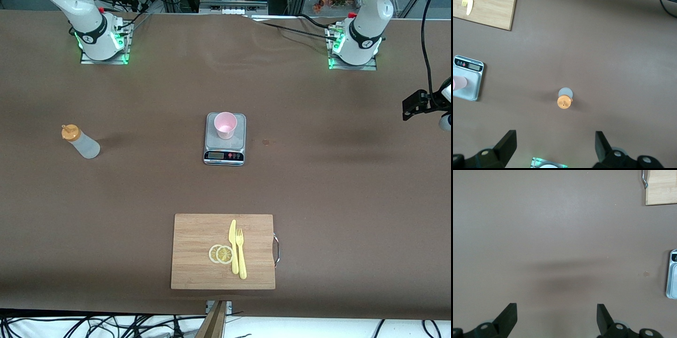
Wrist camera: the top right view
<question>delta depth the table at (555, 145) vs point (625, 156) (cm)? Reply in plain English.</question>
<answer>Close to 61.3 cm.</answer>
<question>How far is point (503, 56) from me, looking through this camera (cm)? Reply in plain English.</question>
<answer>Close to 66.5 cm.</answer>
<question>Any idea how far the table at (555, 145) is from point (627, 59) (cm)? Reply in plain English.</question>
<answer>roughly 57.1 cm</answer>
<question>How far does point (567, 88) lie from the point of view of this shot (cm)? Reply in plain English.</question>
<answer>Looks like 67.2 cm.</answer>
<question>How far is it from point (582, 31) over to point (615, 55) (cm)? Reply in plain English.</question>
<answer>Close to 19.6 cm.</answer>
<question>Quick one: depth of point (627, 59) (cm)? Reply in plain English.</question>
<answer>That's 64.7 cm.</answer>
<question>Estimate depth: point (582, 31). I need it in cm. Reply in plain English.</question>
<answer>About 63.8 cm from the camera.</answer>
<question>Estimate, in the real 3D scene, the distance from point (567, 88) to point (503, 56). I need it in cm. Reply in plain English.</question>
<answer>35.0 cm</answer>
